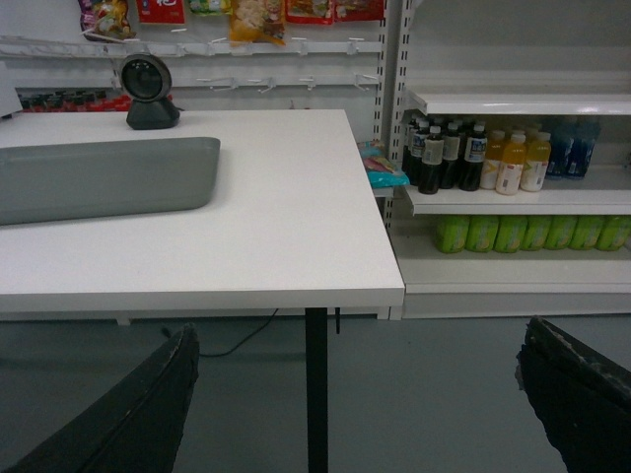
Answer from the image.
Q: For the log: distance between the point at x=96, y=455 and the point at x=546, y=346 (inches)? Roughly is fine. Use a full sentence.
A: From the point at x=96, y=455 to the point at x=546, y=346 it is 4 inches.
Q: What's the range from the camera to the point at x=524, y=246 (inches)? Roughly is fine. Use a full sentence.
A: The point at x=524, y=246 sits 57 inches from the camera.
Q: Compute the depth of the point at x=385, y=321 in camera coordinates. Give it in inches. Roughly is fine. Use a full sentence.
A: Measured from the camera, the point at x=385, y=321 is 54 inches away.
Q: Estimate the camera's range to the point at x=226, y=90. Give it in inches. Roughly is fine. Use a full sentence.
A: The z-distance from the camera to the point at x=226, y=90 is 53 inches.
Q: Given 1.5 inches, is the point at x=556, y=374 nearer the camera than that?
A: No.
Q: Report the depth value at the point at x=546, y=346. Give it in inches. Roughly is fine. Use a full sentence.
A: From where the picture was taken, the point at x=546, y=346 is about 4 inches away.
